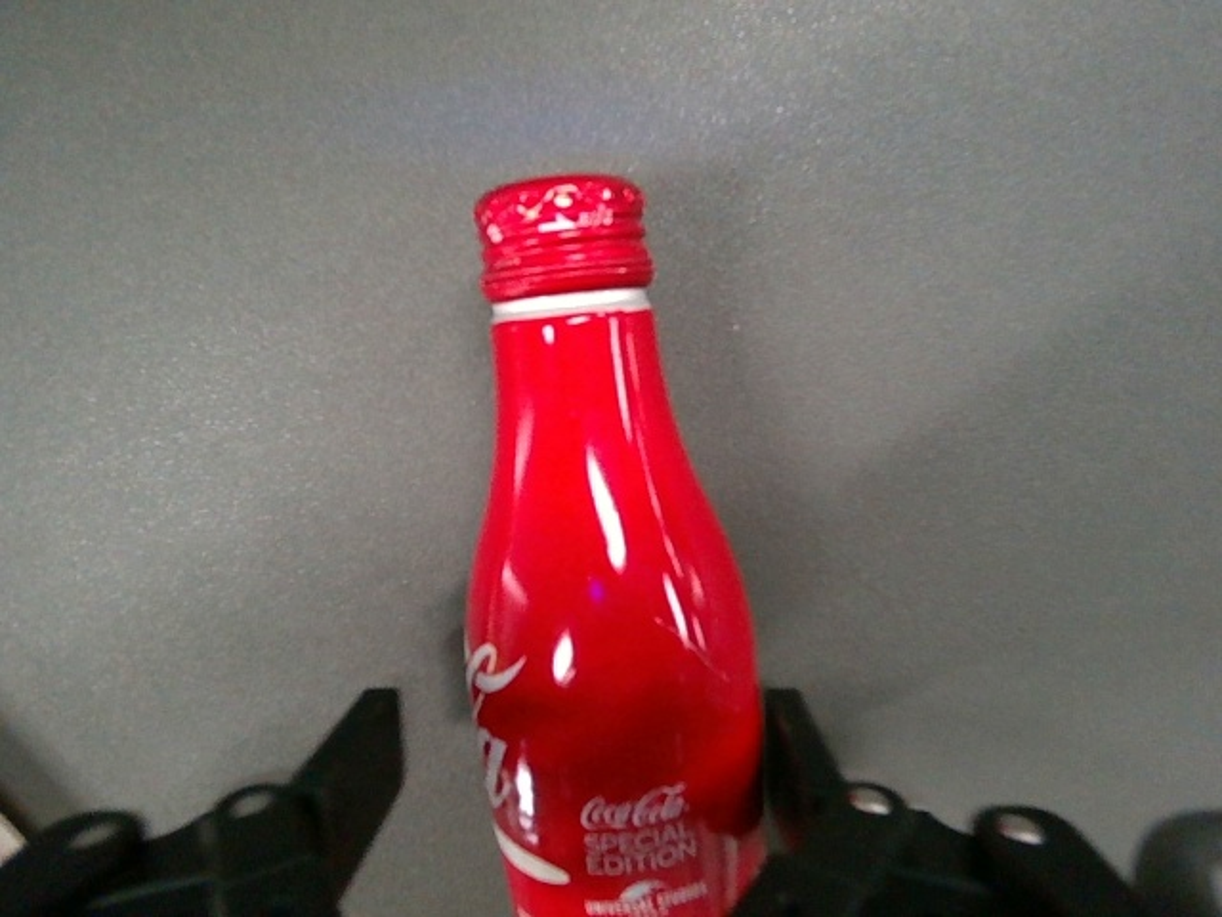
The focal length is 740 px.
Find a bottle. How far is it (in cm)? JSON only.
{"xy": [602, 574], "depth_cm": 11.1}
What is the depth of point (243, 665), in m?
0.16
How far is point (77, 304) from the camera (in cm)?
14.8
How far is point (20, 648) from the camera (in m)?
0.16
